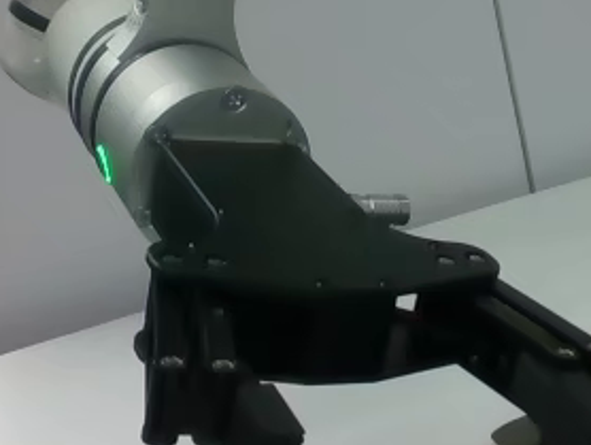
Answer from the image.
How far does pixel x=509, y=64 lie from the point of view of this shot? about 88.6cm
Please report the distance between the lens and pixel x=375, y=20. about 85.7cm
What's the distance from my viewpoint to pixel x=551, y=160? about 91.5cm
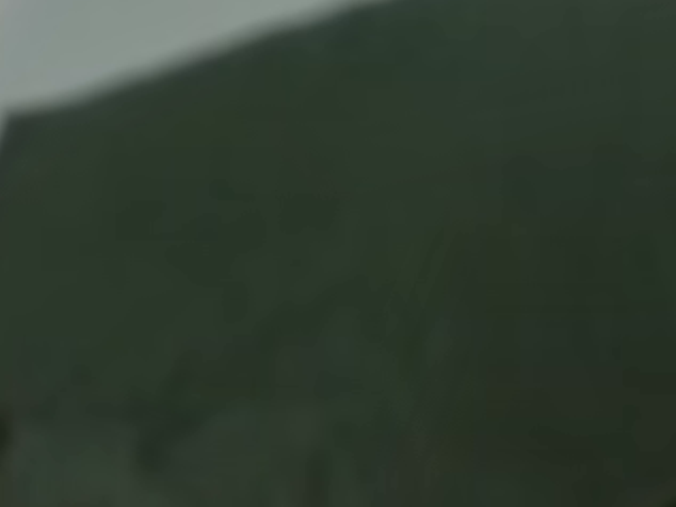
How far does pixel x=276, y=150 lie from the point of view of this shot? about 56.3cm
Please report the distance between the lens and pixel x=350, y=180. about 51.8cm
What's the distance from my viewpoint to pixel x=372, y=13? about 59.7cm
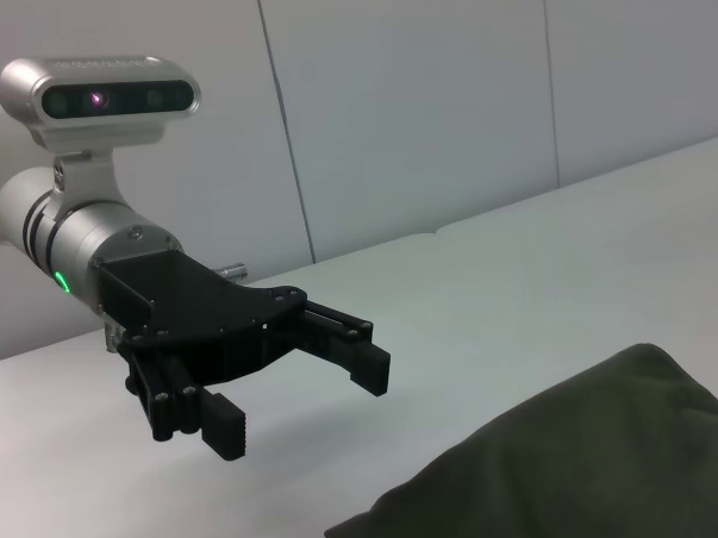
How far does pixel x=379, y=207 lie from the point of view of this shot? about 94.9cm
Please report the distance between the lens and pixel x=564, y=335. about 59.6cm
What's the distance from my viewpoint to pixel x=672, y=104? about 109.0cm
